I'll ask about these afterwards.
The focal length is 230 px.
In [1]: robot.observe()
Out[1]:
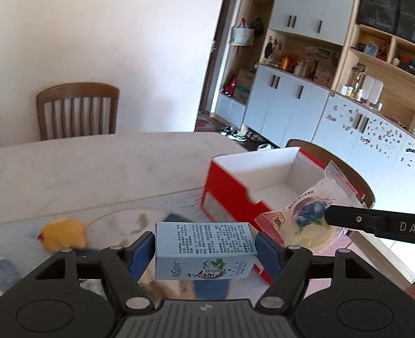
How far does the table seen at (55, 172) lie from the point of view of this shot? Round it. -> 0.42 metres
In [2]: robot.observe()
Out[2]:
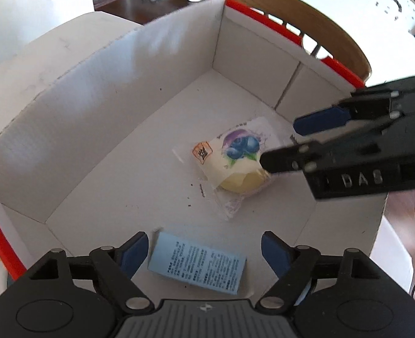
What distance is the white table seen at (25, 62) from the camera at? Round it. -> 0.27 metres
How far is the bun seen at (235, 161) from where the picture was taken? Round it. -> 0.19 metres
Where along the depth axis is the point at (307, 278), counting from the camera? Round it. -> 0.07 metres
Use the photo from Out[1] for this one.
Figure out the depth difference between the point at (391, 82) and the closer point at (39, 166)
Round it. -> 1.09 metres
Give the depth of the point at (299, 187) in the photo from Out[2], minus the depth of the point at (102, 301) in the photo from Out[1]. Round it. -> 0.18 metres
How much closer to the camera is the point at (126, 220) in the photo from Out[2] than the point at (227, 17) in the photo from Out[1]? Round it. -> 2.44 metres
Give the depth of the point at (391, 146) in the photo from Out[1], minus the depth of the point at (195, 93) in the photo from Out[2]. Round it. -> 1.14 metres
